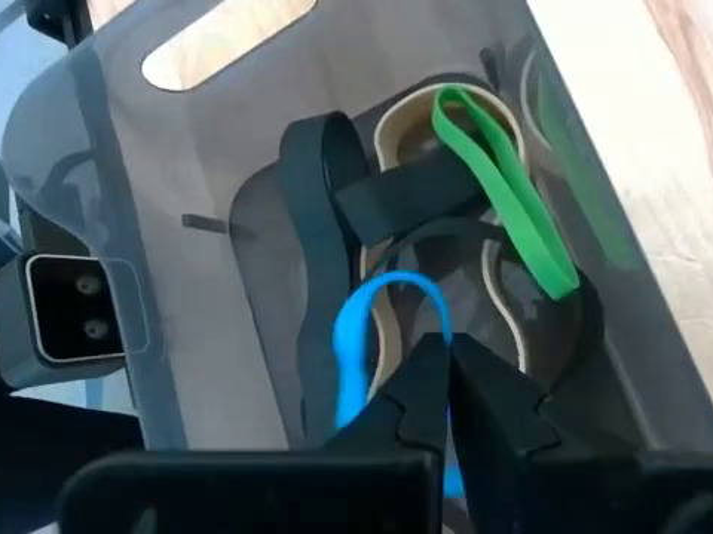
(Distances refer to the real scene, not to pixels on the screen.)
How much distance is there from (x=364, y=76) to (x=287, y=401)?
0.415 feet

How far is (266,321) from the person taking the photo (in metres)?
0.19

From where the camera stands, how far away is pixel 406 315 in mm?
165

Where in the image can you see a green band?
[505, 178]

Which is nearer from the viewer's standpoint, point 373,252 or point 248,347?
point 373,252

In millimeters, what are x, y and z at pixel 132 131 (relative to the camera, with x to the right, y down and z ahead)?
(-71, -43, 159)

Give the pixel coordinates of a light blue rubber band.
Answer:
[354,333]

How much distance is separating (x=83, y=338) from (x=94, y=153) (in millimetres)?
72

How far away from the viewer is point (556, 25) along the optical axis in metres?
0.15

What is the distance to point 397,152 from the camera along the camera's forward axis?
165 mm

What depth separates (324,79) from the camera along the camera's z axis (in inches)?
7.50

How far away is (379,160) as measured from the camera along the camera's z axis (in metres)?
0.17

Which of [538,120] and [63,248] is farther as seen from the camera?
[63,248]

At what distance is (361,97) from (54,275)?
0.433 feet

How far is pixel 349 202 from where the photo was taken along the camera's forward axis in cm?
13.8

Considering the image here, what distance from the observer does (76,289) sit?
0.627 ft

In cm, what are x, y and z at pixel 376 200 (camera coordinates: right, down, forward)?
(0.6, -1.9, 13.6)

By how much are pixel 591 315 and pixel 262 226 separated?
0.13 metres

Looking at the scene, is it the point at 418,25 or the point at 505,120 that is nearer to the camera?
the point at 505,120
